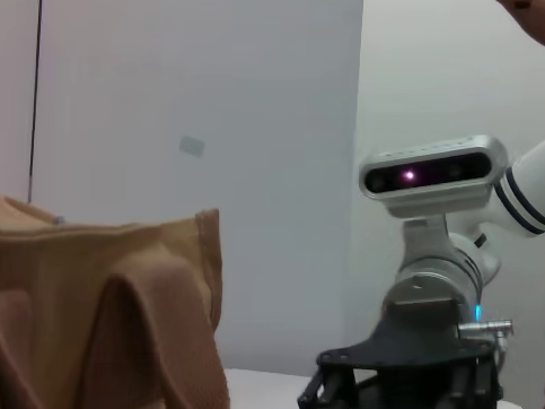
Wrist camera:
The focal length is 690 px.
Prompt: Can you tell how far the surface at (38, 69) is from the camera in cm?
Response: The surface at (38, 69) sits about 87.1 cm away.

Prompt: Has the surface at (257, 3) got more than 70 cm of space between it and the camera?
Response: yes

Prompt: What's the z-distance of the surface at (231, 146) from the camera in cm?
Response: The surface at (231, 146) sits about 87.6 cm away.

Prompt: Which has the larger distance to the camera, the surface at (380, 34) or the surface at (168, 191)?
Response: The surface at (380, 34), I'd say.

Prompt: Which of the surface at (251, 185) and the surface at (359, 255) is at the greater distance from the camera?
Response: the surface at (359, 255)

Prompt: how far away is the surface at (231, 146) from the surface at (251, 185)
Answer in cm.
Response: That's roughly 5.6 cm.

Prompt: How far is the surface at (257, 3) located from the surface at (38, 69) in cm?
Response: It comes to 28.5 cm.

